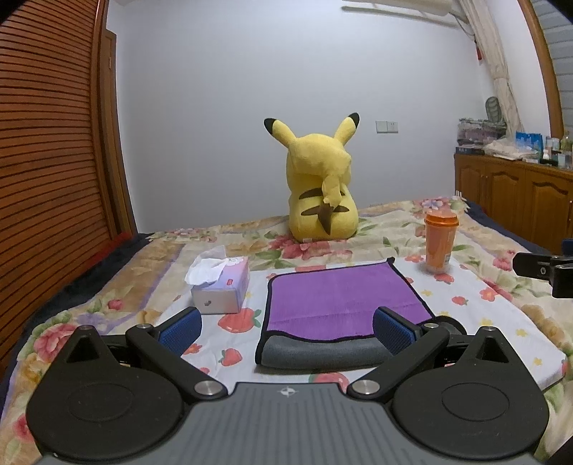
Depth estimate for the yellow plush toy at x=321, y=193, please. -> approx. 84.7 centimeters
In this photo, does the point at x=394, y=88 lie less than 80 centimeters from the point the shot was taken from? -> no
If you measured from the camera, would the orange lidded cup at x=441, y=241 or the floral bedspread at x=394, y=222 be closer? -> the orange lidded cup
